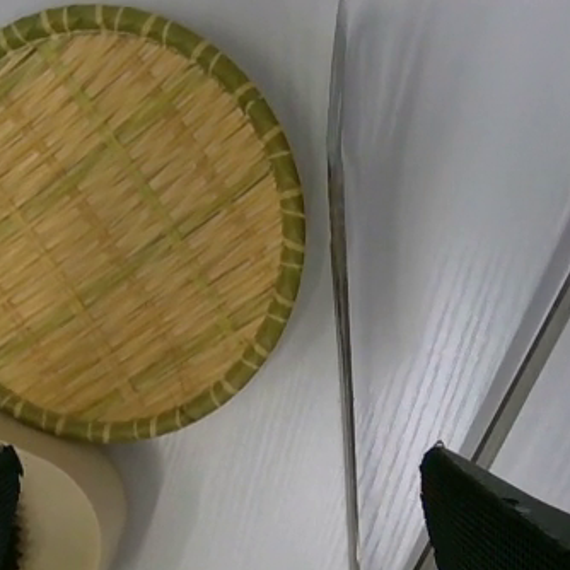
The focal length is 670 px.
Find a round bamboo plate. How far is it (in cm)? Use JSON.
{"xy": [101, 203], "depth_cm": 28.8}
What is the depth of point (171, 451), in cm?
31.6
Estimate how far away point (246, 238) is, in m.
0.273
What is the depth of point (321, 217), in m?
0.280
